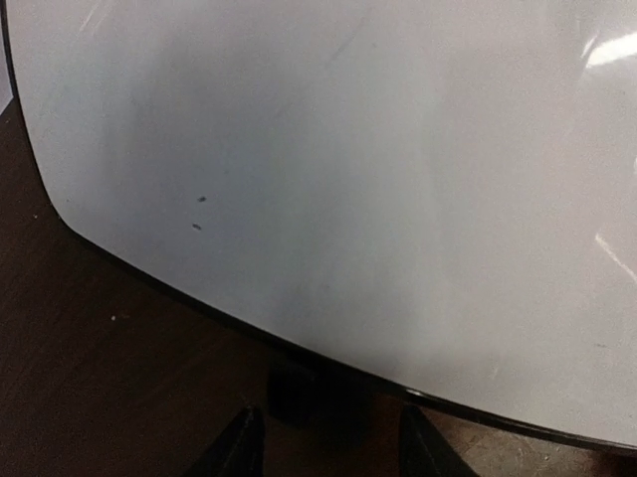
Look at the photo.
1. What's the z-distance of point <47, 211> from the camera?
16.4 centimeters
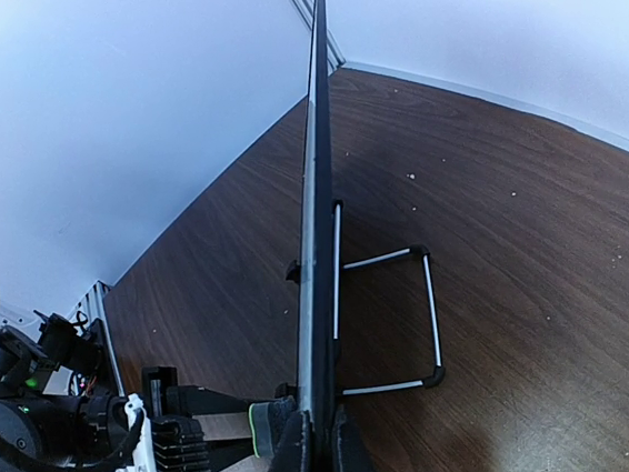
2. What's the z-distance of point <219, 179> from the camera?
71.0 centimeters
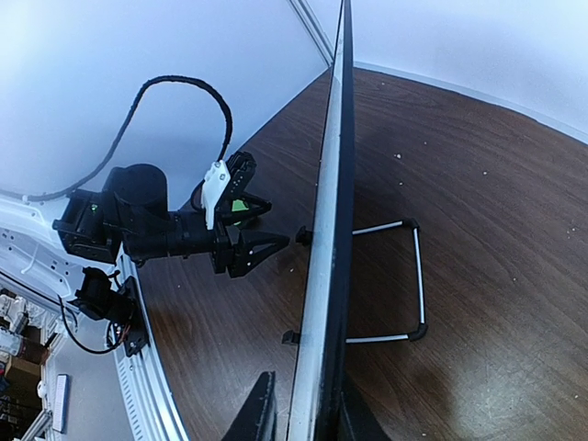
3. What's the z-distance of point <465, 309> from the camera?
29.8 centimeters
